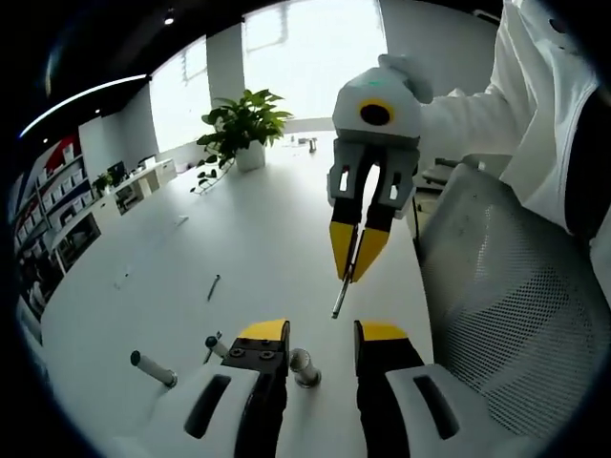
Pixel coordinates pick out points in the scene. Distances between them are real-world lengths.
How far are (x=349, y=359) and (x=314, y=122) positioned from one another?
2466 millimetres

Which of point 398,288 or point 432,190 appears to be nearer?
point 398,288

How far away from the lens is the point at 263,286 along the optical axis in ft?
0.915

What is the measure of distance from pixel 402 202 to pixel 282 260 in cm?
22.2

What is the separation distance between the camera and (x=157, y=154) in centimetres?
289.6

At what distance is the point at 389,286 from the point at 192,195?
73.5 cm

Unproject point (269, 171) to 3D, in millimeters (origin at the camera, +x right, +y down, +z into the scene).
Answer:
(-192, -245, 758)

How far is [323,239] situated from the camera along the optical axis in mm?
363

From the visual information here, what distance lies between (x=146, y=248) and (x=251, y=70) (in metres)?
2.677

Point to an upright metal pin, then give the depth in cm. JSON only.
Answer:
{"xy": [303, 367], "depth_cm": 12.6}

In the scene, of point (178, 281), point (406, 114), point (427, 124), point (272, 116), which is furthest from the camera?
point (272, 116)

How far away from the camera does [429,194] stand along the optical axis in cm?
205.1

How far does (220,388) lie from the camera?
49 mm

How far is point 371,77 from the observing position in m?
0.113

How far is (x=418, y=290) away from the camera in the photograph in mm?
246

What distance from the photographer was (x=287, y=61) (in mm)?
1782

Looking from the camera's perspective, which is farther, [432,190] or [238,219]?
[432,190]

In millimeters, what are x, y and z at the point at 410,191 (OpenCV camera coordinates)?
(77, -35, 155)
